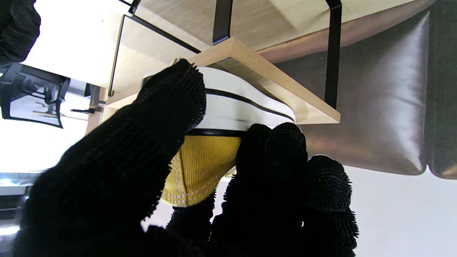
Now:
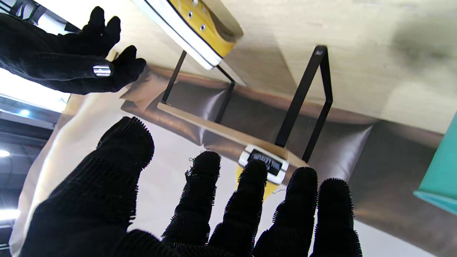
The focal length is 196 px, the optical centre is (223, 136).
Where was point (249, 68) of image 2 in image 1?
[208, 21]
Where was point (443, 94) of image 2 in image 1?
out of view
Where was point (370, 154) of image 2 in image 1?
[448, 56]
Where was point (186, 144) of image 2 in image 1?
hidden
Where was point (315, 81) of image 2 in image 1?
out of view
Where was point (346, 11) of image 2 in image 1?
out of view
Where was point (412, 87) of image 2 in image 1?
out of view
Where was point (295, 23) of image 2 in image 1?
out of view
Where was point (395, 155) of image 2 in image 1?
out of view
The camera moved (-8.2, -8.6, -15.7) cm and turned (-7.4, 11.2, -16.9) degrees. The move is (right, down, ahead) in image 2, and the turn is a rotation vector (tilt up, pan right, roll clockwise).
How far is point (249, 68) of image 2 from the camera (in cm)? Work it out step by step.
Match in image 1: (208, 21)
Lens distortion: small
With the camera's turn undone = (208, 21) rotated by (7.4, -11.2, 16.9) degrees = (208, -24)
Parallax in y = -24 - 68 = -92 px
Pixels from centre = -24 - 136 = -160 px
Depth = (focal length * move down - pixels from centre * move ahead) / parallax = (196 * (-8.6) - (-160) * (-15.7)) / (-92) = (-1685.6 - 2512) / (-92) = -4197.6 / (-92) = 45.6 cm
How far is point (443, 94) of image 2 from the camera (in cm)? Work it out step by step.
Match in image 1: out of view, so can't triangulate
Depth by eye ≈ 25.0 cm
